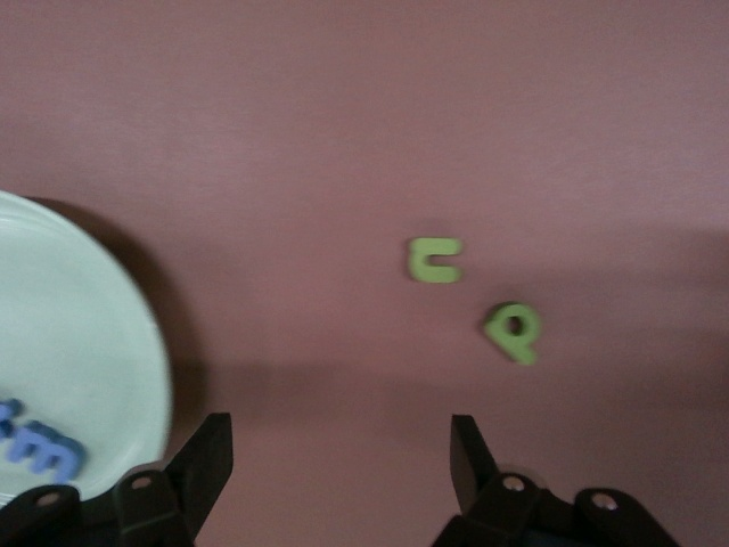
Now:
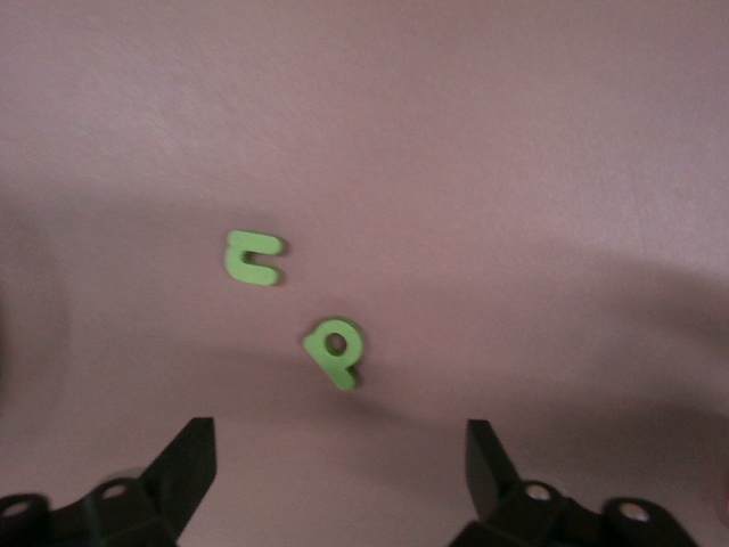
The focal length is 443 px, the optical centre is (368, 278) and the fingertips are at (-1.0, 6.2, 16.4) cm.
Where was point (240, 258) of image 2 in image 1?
[424, 261]
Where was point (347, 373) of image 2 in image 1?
[527, 350]
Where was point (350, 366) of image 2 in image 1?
[527, 344]
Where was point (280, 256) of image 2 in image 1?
[459, 256]
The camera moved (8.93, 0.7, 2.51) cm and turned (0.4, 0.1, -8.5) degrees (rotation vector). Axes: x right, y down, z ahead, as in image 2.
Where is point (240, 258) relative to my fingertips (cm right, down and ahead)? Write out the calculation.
In image 1: (424, 261)
Lens distortion: small
With the camera's turn undone = (424, 261) rotated by (-0.4, -0.1, 8.5) degrees = (425, 272)
Parallax in x = 425 - 240 = 185 px
Pixels from centre = 425 - 368 = 57 px
Depth = (focal length * move right - pixels from centre * move ahead) / parallax = (443 * 8.93 - 57 * 2.51) / 185 = (3955.99 - 143.07) / 185 = 3812.92 / 185 = 20.6 cm
Right of the camera = (x - centre x) * depth / focal length = (240 - 368) * 20.6 / 443 = -6.0 cm
Down from the camera = (y - centre y) * depth / focal length = (258 - 278) * 20.6 / 443 = -0.9 cm
From the fingertips = (right, down, depth) - fingertips = (-6.0, -0.9, 20.6) - (-1.0, 6.2, 16.4) = (-5.0, -7.1, 4.2) cm
Is that point where the fingertips would close? no
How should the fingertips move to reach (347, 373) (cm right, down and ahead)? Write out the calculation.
In image 1: (527, 350)
Lens distortion: small
With the camera's turn undone = (527, 350) rotated by (-0.4, -0.1, 8.5) degrees = (514, 376)
Parallax in x = 514 - 347 = 167 px
Pixels from centre = 514 - 368 = 146 px
Depth = (focal length * move right - pixels from centre * move ahead) / parallax = (443 * 8.93 - 146 * 2.51) / 167 = (3955.99 - 366.46) / 167 = 3589.53 / 167 = 21.5 cm
Right of the camera = (x - centre x) * depth / focal length = (347 - 368) * 21.5 / 443 = -1.0 cm
Down from the camera = (y - centre y) * depth / focal length = (373 - 278) * 21.5 / 443 = 4.6 cm
From the fingertips = (right, down, depth) - fingertips = (-1.0, 4.6, 21.5) - (-1.0, 6.2, 16.4) = (0.0, -1.6, 5.1) cm
Is that point where the fingertips would close? no
